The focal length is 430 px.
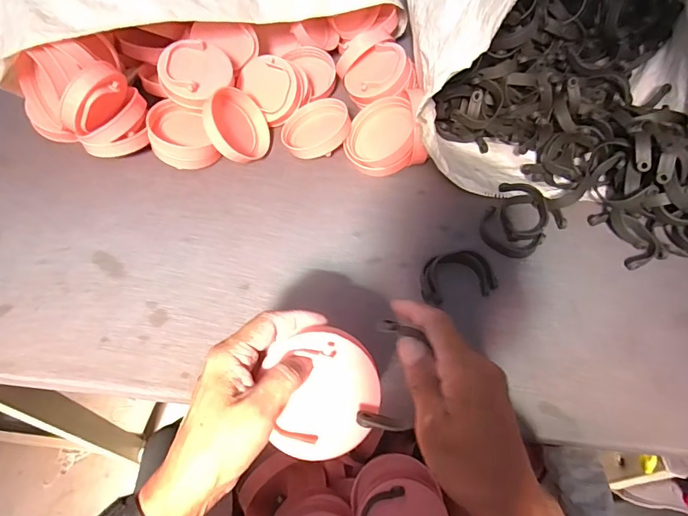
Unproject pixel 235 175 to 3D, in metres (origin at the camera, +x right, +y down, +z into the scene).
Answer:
(-0.147, -0.112, 0.585)

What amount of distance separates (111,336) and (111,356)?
0.84 inches

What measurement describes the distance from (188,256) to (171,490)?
0.991ft

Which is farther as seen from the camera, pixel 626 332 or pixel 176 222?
pixel 176 222

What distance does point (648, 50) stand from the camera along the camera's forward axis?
2.182 ft

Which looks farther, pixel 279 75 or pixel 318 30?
pixel 318 30

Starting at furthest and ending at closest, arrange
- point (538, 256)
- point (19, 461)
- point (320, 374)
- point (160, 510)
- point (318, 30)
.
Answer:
point (19, 461) → point (318, 30) → point (538, 256) → point (320, 374) → point (160, 510)

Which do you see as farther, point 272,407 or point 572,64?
point 572,64

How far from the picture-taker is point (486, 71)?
567 mm

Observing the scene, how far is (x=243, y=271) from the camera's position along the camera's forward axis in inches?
19.49

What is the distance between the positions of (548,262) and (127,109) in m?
0.566

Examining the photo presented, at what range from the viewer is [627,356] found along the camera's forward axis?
17.69 inches

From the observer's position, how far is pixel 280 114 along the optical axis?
61.8cm

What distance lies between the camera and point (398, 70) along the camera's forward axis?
0.600 m

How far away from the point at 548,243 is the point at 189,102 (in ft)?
1.618

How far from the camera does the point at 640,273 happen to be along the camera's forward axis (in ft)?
1.658

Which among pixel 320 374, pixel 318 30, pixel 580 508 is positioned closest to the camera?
pixel 320 374

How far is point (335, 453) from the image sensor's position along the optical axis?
0.319 metres

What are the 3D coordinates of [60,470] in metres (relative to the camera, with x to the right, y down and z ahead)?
(-0.670, 0.502, 1.023)

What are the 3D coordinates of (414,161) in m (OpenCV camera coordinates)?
(0.091, -0.125, 0.552)

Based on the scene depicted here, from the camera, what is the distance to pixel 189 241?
52.4cm

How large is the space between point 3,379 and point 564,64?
815 mm

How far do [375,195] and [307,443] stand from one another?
13.43 inches
